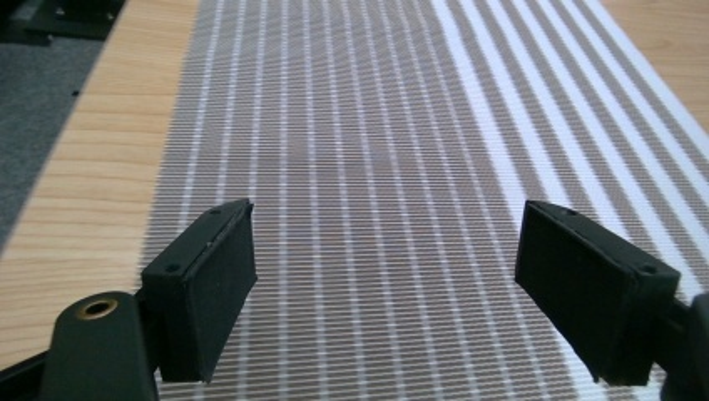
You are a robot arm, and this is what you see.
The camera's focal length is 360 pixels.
Q1. Work out how far the spot at (x=330, y=40) is from the camera's viewpoint. Answer in inches. Format: JSON
A1. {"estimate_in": 8.4}

Q2. does the striped mat @ (x=377, y=167) exceed 4.6 inches in distance from the camera
Format: JSON
A2. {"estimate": true}

Q3. distance camera the spot at (x=514, y=67)
Answer in inches. Format: JSON
A3. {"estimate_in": 8.9}

Q4. How far does the spot at (x=183, y=161) lie from the point of view of this shot, in inches? Format: JSON
A4. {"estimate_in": 6.1}

Q5. Determine the distance from the spot at (x=443, y=348) to the striped mat @ (x=377, y=167). Answer in inches. Format: JSON
A5. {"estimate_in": 3.2}

Q6. How far back from the lens is the spot at (x=280, y=201), in inches? Format: JSON
A6. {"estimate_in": 5.9}

Q7. What's the camera-distance offset of the spot at (x=51, y=19) beyond the spot at (x=550, y=62), in inches? Format: JSON
A7. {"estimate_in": 33.6}

